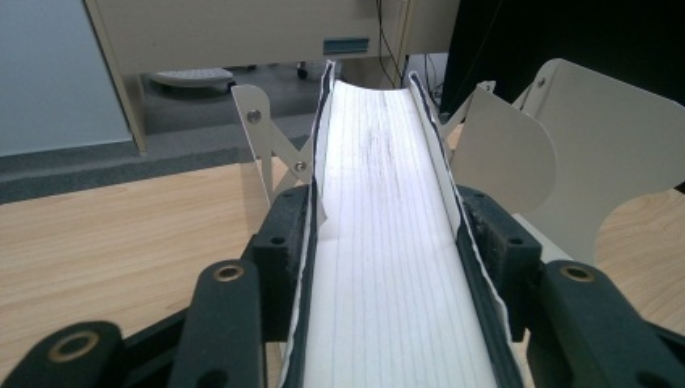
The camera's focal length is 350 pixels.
Determine the distance from the book at (388, 243) to the spot at (70, 309). Tell me briefly.

approx 30.4 cm

Determine the distance from the spot at (91, 341) to the spot at (501, 68). Tell me briefly.

approx 156.8 cm

Determine the distance from the spot at (656, 295) to the spot at (477, 70). Tell me briefly.

approx 130.0 cm

Determine the distance from the spot at (225, 105) to the spot at (67, 157). Tell me briefly.

approx 74.3 cm

